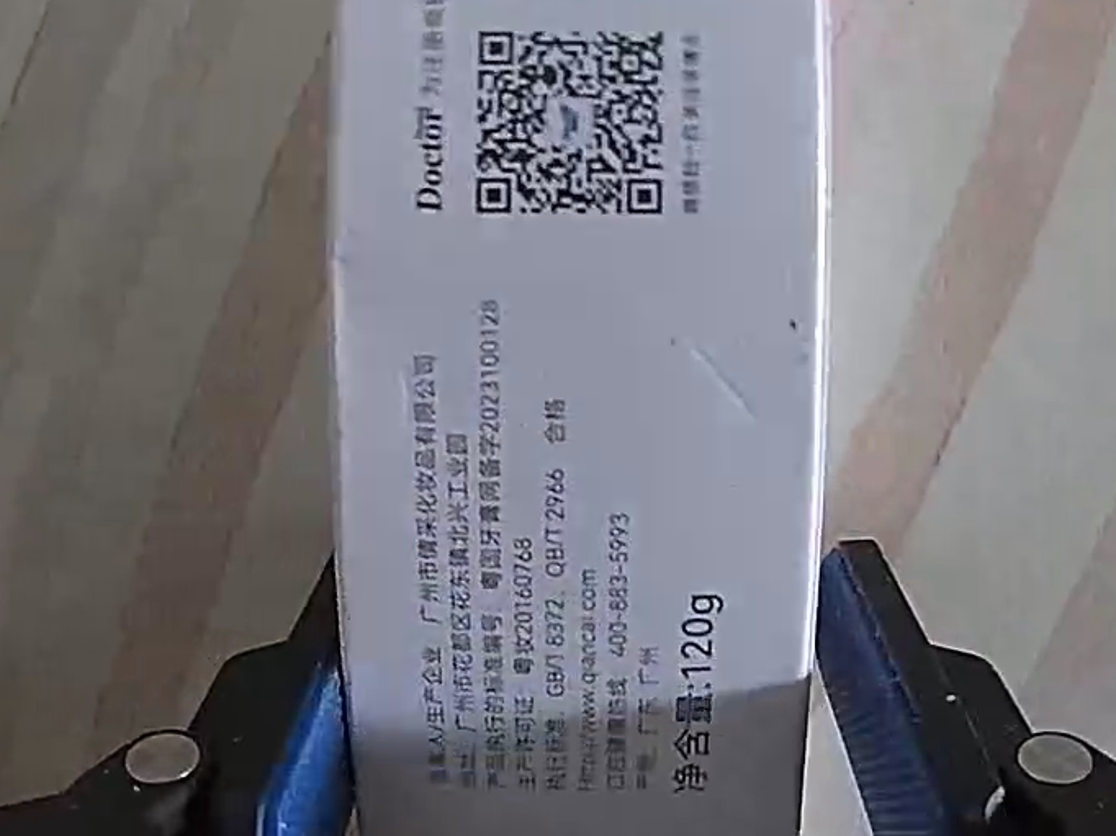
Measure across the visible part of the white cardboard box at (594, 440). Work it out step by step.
Actual size ~ 4.3 cm
Endpoints: (337, 440), (822, 440)
Size in pixels = 822 - 337 = 485 px
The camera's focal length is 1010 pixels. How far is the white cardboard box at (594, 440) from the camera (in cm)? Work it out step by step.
Depth = focal length * actual size / size in pixels = 1010 * 4.3 / 485 = 9.0 cm
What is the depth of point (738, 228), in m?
0.089
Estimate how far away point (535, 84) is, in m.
0.087
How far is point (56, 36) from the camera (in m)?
0.180
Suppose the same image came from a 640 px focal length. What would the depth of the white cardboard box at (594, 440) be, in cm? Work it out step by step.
Depth = focal length * actual size / size in pixels = 640 * 4.3 / 485 = 5.7 cm
